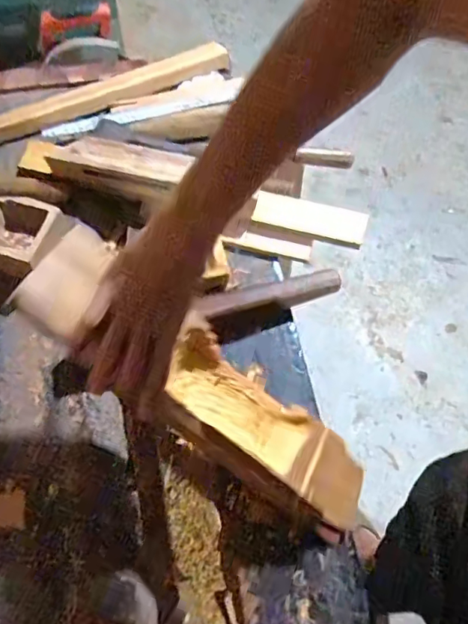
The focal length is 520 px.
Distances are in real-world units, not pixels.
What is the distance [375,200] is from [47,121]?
1.090m

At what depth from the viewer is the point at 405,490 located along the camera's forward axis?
120.1 cm

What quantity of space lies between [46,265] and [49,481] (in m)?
0.261

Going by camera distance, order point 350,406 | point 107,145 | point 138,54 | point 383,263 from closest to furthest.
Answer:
point 107,145 < point 350,406 < point 383,263 < point 138,54

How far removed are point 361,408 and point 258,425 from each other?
2.717 ft

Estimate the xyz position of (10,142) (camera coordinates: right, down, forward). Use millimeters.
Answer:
(-321, -244, 734)

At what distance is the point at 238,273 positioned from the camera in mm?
680

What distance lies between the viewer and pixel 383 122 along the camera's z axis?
148.3 centimetres

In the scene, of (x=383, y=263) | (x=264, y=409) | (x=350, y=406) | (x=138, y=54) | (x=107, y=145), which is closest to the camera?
(x=264, y=409)

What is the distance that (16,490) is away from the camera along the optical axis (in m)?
0.555

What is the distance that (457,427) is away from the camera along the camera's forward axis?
1.269 metres

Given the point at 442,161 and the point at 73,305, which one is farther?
the point at 442,161

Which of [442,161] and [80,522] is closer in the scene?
[80,522]

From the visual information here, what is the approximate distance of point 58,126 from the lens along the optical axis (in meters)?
0.745

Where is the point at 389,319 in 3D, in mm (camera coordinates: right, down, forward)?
(416, 18, 1380)

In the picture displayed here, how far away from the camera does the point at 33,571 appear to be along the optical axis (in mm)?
530

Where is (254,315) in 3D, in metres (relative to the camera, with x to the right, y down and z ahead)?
(0.025, 0.004, 0.648)

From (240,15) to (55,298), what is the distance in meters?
1.863

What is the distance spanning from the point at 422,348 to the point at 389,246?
12.36 inches

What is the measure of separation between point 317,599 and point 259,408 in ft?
0.659

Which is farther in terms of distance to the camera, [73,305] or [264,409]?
[264,409]

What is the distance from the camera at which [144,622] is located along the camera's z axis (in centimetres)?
52.4

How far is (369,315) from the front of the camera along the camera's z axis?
1.389 m
